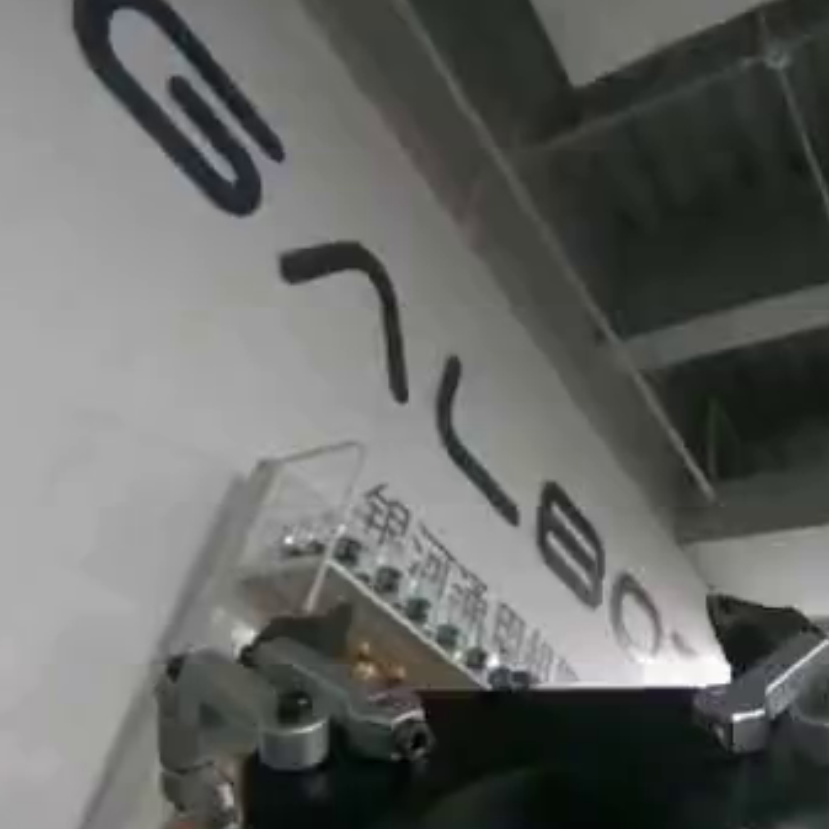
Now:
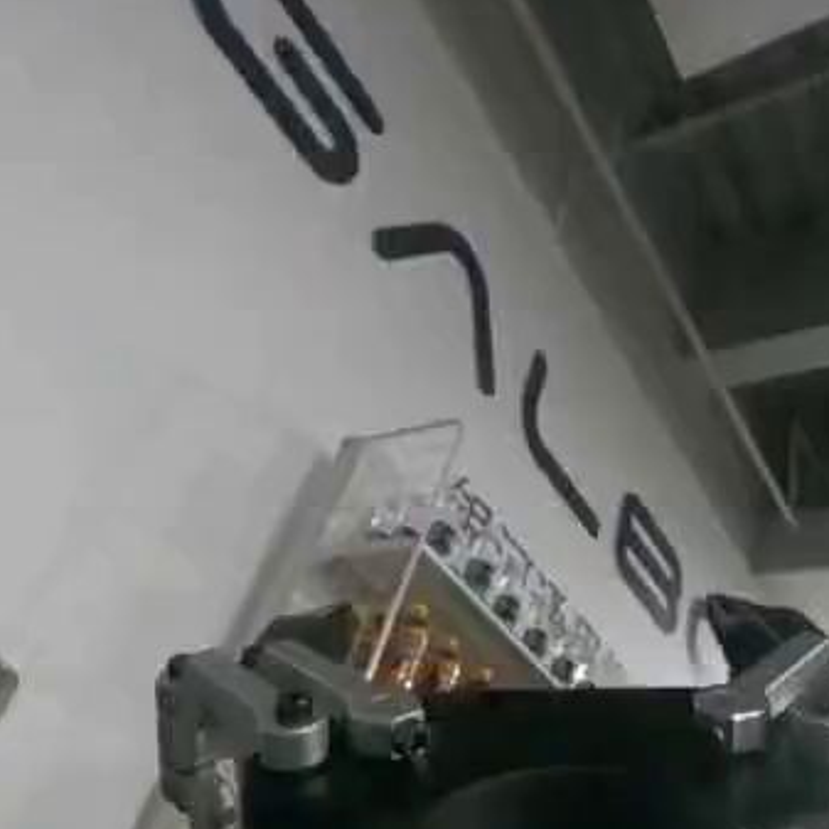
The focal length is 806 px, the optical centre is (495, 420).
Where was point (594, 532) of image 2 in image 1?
[514, 521]
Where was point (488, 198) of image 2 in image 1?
[392, 204]
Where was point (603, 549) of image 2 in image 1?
[524, 537]
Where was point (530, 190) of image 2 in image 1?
[434, 193]
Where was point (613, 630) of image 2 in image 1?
[537, 613]
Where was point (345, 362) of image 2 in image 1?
[255, 381]
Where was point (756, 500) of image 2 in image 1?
[677, 480]
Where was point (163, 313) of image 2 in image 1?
[60, 347]
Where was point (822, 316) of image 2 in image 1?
[727, 299]
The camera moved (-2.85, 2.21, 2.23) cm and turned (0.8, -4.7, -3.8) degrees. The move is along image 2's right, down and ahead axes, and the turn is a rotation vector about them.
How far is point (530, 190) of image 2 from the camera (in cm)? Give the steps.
Match in image 1: (434, 193)
Lens distortion: small
With the camera's turn undone = (434, 193) rotated by (-0.8, 4.7, 3.8) degrees = (515, 204)
Disparity in x = 515 - 530 = -15 px
Pixels from centre = 515 - 495 = 20 px
Depth = (focal length * move right - pixels from centre * move ahead) / disparity = (806 * (-2.85) - 20 * 2.23) / (-15) = (-2297.1 - 44.6) / (-15) = -2341.7 / (-15) = 156.1 cm
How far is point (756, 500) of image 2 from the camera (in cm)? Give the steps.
Match in image 1: (677, 480)
Lens distortion: small
With the camera's turn undone = (677, 480) rotated by (-0.8, 4.7, 3.8) degrees = (743, 507)
Disparity in x = 743 - 756 = -13 px
Pixels from centre = 743 - 495 = 248 px
Depth = (focal length * move right - pixels from centre * move ahead) / disparity = (806 * (-2.85) - 248 * 2.23) / (-13) = (-2297.1 - 553.04) / (-13) = -2850.14 / (-13) = 219.2 cm
